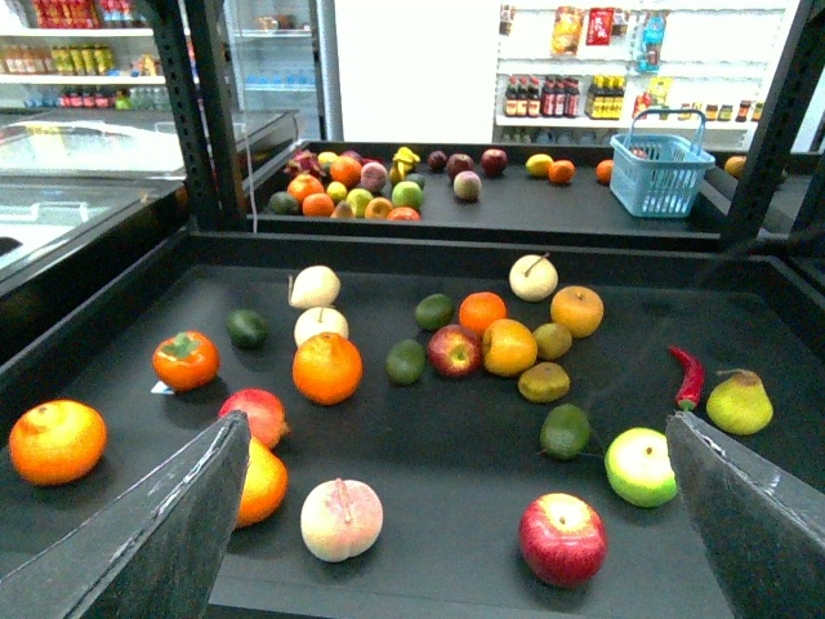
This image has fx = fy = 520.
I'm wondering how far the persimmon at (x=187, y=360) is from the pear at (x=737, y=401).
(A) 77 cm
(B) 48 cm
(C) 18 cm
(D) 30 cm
A

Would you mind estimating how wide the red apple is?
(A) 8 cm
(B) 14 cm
A

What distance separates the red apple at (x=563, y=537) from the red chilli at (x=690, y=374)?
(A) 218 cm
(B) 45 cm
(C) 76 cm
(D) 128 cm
B

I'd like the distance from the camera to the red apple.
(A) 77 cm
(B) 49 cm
B

